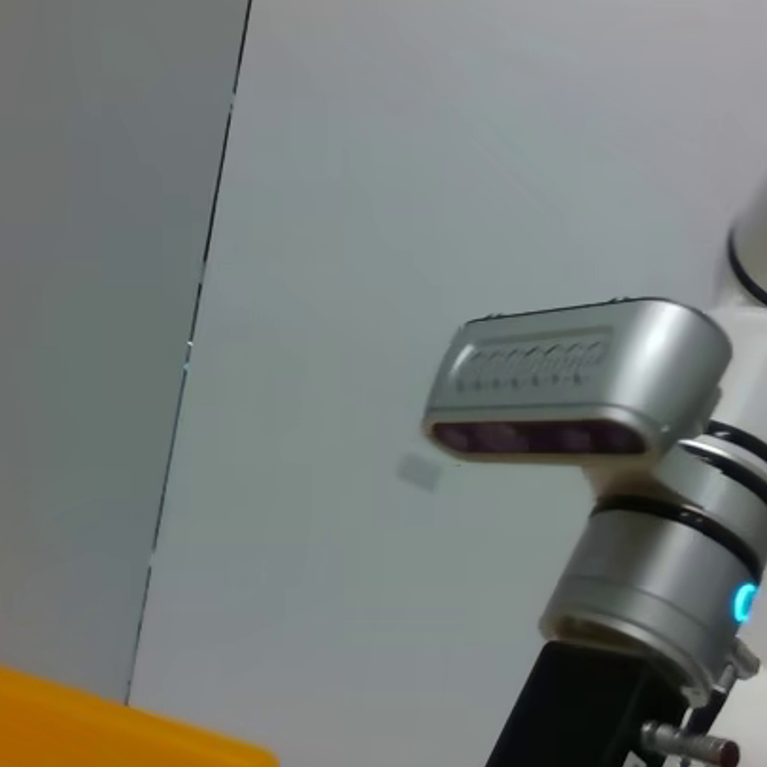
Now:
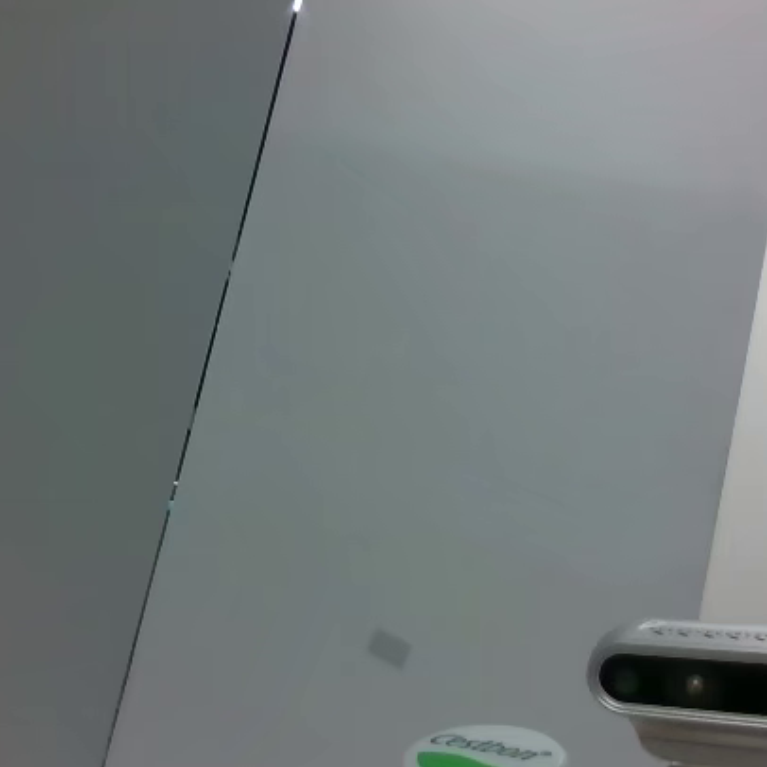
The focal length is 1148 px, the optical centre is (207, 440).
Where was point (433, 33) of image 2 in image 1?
out of view
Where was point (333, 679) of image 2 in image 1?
[364, 505]
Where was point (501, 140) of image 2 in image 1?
out of view
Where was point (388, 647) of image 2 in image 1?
[418, 470]
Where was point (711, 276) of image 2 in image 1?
[739, 60]
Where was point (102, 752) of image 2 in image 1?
[142, 592]
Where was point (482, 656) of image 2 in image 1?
[513, 472]
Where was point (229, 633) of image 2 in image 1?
[258, 469]
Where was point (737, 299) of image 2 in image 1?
out of view
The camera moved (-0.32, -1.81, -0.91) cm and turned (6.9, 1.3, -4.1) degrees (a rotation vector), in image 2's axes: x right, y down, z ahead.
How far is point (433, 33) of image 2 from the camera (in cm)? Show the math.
In image 1: out of view, so can't triangulate
Depth ≈ 93.6 cm
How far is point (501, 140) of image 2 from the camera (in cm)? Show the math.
In image 1: out of view, so can't triangulate
Depth ≈ 89.9 cm
